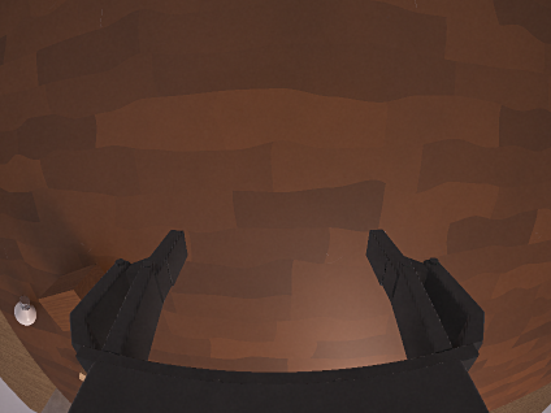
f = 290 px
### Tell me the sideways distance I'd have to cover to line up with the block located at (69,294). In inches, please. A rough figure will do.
My estimate is 8 in to the left.

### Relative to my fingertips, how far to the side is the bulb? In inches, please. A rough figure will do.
14 in to the left, more or less.

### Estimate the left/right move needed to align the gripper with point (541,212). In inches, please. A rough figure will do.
Should be 11 in to the right.

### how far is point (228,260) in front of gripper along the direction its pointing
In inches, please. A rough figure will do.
Roughly 3 in ahead of the tips.

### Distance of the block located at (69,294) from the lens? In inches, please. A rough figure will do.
It's roughly 8 in from the lens.

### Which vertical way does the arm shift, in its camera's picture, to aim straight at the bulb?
That's a move down.

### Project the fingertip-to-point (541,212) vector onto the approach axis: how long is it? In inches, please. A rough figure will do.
Close to 2 in.

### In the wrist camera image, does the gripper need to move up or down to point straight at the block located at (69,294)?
Needs to go down.

